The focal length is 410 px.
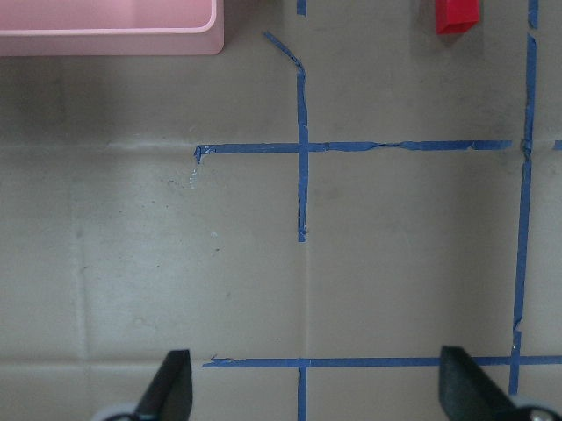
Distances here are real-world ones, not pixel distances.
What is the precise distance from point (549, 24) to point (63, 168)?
0.533 m

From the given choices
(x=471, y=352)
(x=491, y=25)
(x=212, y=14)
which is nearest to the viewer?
(x=212, y=14)

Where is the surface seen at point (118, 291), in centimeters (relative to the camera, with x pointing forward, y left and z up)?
(45.5, 18.3, -9.0)

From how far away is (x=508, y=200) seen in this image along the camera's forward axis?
44.0cm

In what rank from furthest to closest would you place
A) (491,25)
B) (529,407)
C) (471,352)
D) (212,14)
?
1. (471,352)
2. (491,25)
3. (212,14)
4. (529,407)

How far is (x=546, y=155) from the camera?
17.08 inches

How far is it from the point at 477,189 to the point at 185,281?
333 mm

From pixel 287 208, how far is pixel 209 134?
0.115m

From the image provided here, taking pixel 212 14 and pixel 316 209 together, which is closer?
pixel 212 14

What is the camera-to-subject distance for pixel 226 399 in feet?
1.536

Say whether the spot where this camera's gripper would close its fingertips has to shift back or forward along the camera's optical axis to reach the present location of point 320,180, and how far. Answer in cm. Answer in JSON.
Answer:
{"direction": "forward", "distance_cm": 27.9}

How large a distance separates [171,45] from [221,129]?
0.098 meters

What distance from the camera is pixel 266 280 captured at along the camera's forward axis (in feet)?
1.483

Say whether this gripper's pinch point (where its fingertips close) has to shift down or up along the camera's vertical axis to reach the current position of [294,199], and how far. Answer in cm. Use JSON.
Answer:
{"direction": "up", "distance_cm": 7.0}

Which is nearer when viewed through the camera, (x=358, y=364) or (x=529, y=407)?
(x=529, y=407)

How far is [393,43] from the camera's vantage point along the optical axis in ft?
1.385

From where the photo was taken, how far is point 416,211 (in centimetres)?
44.2

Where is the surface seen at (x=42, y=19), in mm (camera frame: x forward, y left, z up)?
(419, 248, 198)

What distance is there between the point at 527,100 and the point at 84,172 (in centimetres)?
47.6

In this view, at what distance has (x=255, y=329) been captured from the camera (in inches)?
18.05

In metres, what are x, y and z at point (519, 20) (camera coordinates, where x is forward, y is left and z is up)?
(0.418, -0.244, 0.196)

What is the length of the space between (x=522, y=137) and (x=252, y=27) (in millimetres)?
307

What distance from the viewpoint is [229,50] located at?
0.424 meters

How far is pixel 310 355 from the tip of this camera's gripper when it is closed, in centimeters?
32.0

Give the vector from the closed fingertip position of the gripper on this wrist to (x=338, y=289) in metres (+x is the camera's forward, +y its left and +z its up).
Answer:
(0.292, -0.050, -0.030)

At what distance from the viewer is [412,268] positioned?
449 mm
